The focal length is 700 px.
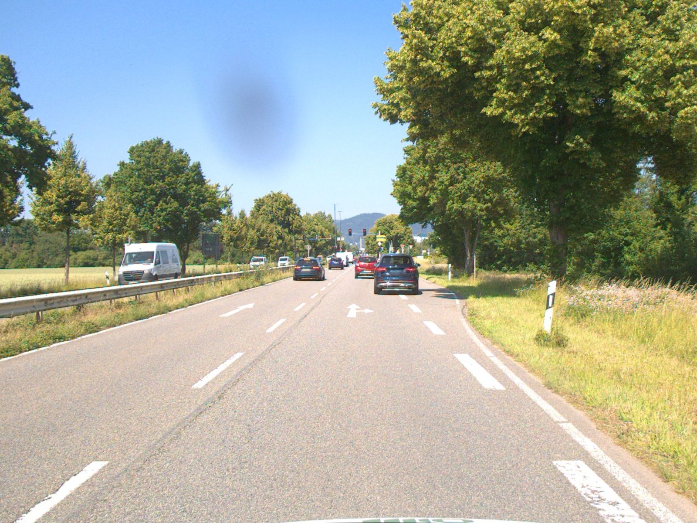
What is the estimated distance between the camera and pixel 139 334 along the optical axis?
1434cm

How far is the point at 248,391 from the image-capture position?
27.1ft

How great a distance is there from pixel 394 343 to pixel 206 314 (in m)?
8.32

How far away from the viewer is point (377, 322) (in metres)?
16.9

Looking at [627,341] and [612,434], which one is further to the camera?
[627,341]

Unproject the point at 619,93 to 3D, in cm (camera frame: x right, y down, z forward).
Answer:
(809, -476, 2060)

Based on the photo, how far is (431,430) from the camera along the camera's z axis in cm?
628

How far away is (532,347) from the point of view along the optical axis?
1141 centimetres

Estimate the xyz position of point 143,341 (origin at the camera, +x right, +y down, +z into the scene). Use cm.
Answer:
(-375, 140, 1308)

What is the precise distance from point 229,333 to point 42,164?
2311 centimetres

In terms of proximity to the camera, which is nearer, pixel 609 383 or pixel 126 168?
pixel 609 383

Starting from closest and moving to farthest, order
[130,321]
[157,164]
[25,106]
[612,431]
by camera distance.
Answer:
[612,431] < [130,321] < [25,106] < [157,164]

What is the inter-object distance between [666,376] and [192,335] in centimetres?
883

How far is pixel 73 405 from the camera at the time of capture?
7.48 metres

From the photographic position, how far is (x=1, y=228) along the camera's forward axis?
41.5 m

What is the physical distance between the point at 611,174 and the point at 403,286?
29.1ft

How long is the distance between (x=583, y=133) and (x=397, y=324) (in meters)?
10.1

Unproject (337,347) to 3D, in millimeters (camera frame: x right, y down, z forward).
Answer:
(-186, 1398, 12040)

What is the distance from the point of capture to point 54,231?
1999 inches

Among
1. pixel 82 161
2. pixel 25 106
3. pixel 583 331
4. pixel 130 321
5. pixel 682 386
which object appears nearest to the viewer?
pixel 682 386

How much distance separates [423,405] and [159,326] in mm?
10060

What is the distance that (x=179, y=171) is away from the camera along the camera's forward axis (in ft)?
243

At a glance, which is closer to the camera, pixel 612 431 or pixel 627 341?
pixel 612 431
